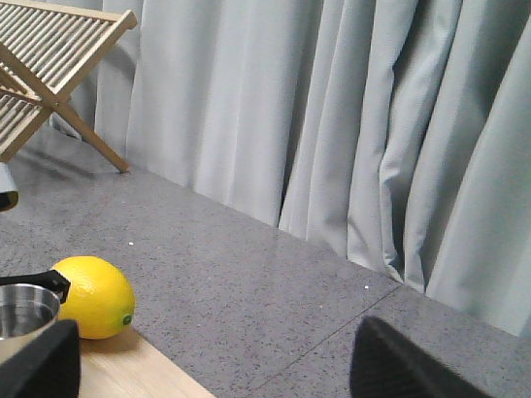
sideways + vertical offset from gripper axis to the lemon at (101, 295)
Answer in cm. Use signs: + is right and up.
-9.4, -11.4
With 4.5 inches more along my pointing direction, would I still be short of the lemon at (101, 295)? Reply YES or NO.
YES
